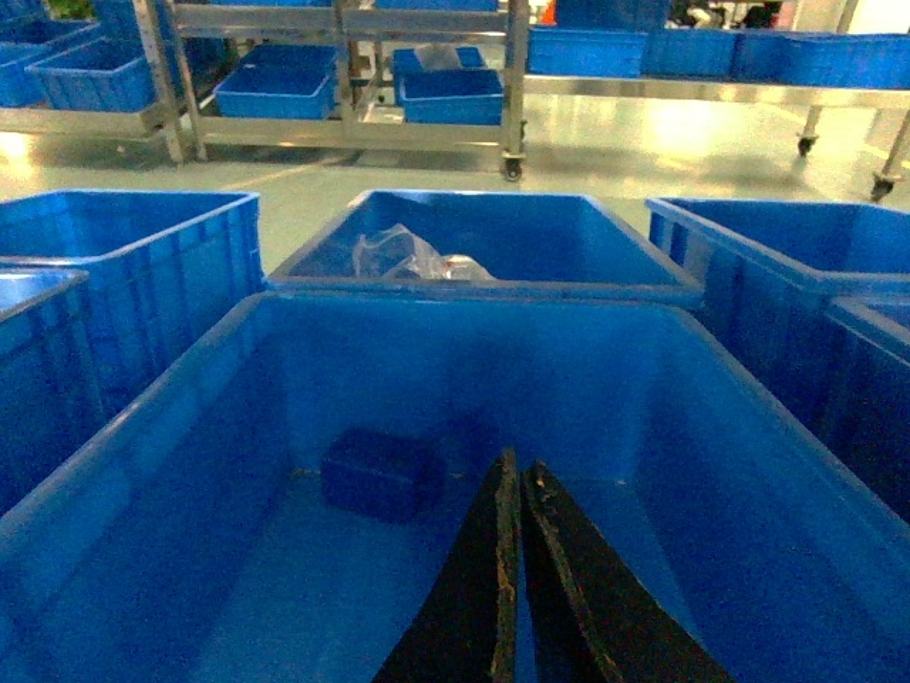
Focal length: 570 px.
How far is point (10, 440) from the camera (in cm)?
38.7
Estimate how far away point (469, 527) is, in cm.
8.1
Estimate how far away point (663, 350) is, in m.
0.41
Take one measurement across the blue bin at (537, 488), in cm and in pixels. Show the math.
Real size ≈ 31.9 cm
Opposite edges: (39, 488), (863, 488)
Size in pixels = 863 - 39 = 824 px
